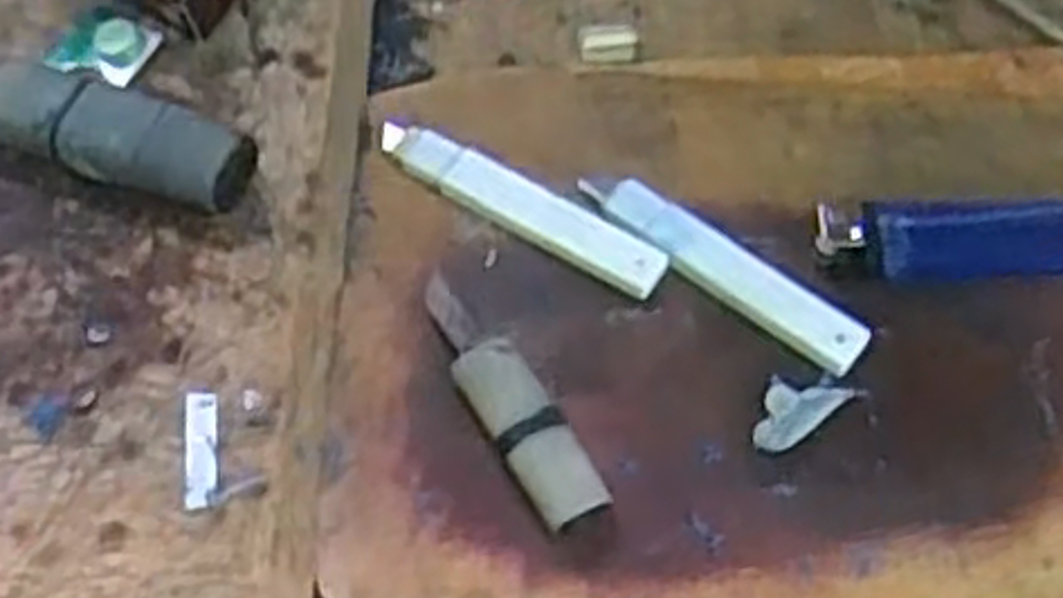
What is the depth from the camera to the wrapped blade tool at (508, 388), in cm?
38.7
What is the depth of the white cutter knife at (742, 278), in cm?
41.0
